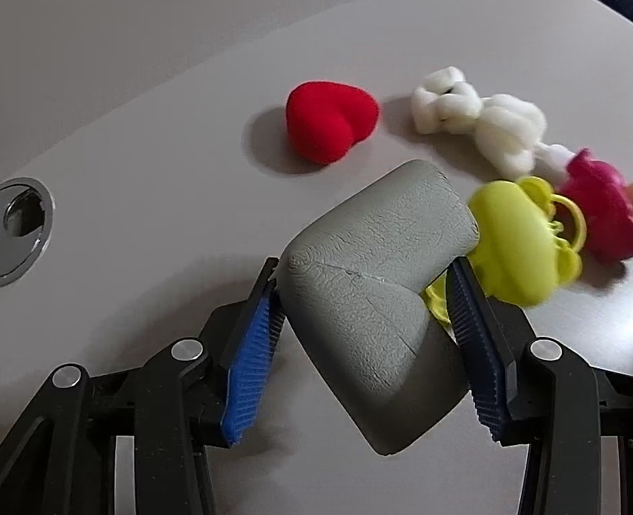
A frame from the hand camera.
Operator: Depth order question: does the yellow toy at pixel (515, 242) come after the table at pixel (95, 150) going away from the camera?
Robot: No.
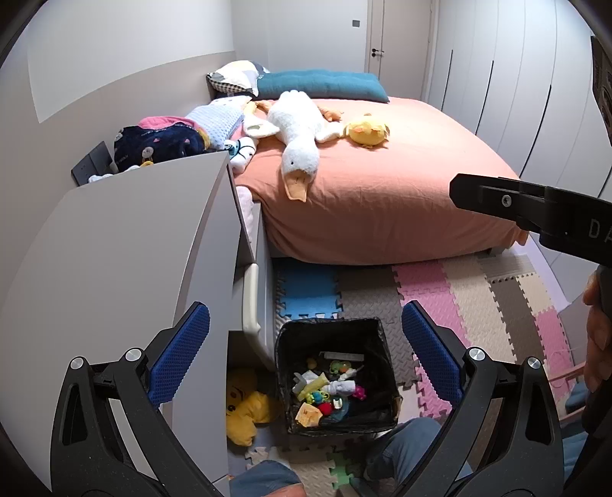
Operator: Depth order question: does the black bag at pixel (291, 367) come after the grey cabinet at pixel (134, 245) going away from the camera?
Robot: Yes.
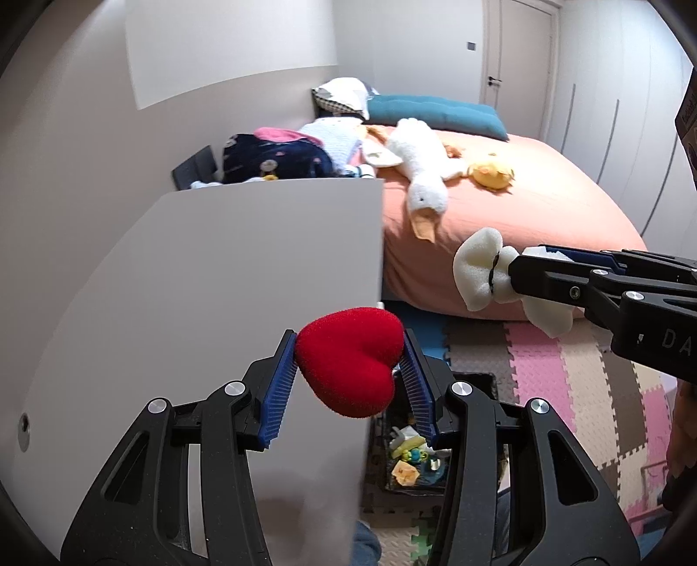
Operator: Depth order question: does the dark bin at pixel (417, 456) come after the orange cover at pixel (523, 208) going away from the camera?
Robot: No.
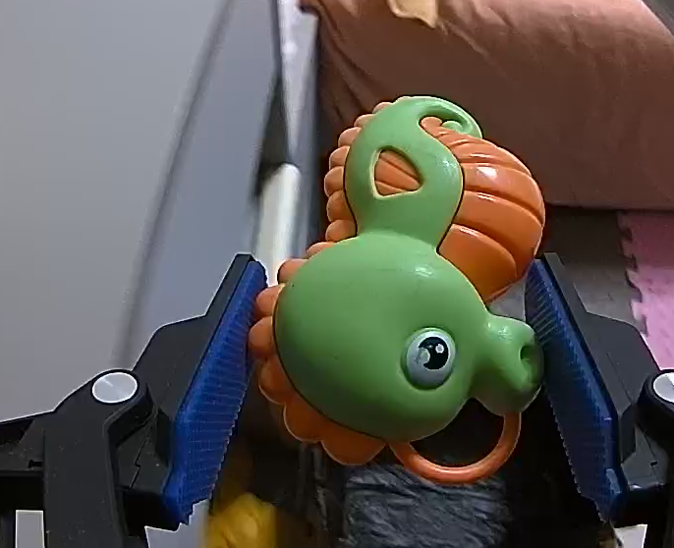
Operator: Depth order question: does point (224, 374) come after the orange bed at pixel (560, 66) going away from the camera?
Robot: No.
